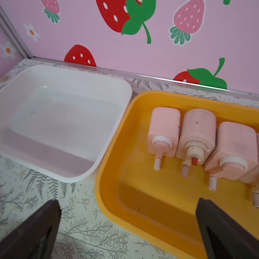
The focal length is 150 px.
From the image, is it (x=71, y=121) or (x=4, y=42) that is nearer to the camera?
(x=71, y=121)

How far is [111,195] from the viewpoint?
0.866 ft

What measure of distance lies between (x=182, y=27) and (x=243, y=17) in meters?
0.12

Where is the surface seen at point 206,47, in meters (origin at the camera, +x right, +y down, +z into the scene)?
(0.193, -0.191, 0.362)

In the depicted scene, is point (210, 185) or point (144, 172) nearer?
point (210, 185)

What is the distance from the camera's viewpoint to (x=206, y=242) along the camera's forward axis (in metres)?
0.09

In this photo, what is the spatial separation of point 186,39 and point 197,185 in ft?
1.06

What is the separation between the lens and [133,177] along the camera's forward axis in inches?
11.70

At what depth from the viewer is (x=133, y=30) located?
397 mm

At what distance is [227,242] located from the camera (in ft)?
0.24

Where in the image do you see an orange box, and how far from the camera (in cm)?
(108, 170), 25.7 cm

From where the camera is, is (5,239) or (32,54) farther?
(32,54)

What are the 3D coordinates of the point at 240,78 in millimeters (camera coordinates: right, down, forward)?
(292, -124, 386)

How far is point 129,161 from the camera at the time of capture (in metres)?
0.32

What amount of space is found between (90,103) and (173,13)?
29.6 cm

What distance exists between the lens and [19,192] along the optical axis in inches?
12.22

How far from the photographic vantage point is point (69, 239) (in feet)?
0.84

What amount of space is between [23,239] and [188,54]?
0.45 m
